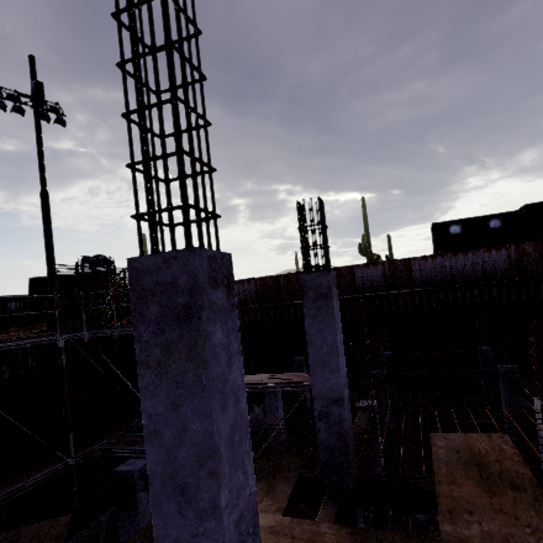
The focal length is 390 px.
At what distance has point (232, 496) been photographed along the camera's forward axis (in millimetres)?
2864

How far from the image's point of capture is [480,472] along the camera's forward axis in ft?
23.9

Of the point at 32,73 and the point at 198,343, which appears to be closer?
the point at 198,343

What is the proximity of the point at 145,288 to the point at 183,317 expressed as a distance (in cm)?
39

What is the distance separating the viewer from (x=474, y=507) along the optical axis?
6.14 metres

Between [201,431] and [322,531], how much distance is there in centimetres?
443

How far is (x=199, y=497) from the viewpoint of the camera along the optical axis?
109 inches

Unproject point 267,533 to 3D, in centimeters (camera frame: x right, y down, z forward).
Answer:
(-7, 413, 598)

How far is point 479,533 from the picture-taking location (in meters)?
5.48

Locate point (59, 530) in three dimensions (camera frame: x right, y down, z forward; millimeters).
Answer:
(-3793, 4663, 6876)

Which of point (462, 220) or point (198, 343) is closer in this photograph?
point (198, 343)

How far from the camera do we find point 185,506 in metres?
2.80

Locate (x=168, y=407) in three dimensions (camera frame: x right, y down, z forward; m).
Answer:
(-0.76, 1.02, 2.88)

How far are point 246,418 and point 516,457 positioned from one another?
7273mm

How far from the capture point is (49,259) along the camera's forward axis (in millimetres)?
16157

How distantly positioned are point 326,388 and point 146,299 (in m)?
5.35

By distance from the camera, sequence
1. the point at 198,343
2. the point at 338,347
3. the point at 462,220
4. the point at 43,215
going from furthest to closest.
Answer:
1. the point at 462,220
2. the point at 43,215
3. the point at 338,347
4. the point at 198,343

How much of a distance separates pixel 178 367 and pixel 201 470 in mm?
758

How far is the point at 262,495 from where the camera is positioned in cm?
733

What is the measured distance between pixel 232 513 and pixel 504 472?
263 inches

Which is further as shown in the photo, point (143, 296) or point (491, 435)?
point (491, 435)

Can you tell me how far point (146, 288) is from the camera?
2.97 m

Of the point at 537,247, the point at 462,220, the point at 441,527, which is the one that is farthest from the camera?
the point at 462,220
